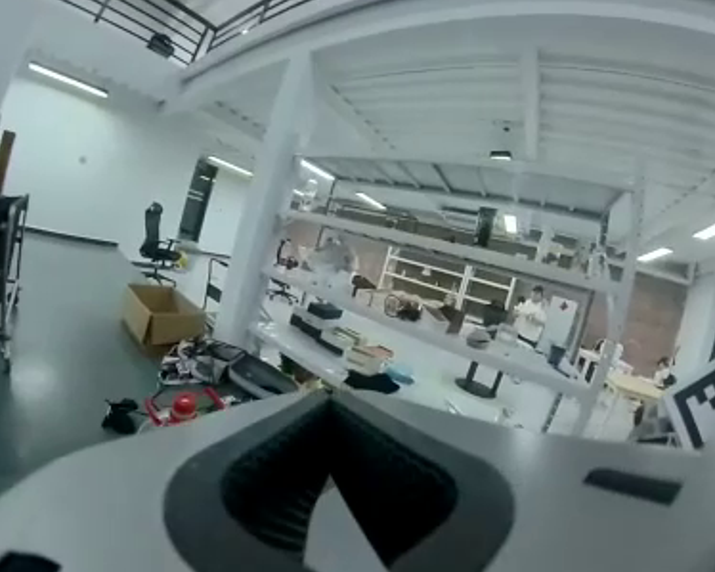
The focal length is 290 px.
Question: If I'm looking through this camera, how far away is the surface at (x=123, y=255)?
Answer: 3.52m, roughly.

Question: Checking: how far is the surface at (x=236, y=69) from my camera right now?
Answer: About 2.17m.

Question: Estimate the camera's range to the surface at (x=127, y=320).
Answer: 1.68m from the camera.

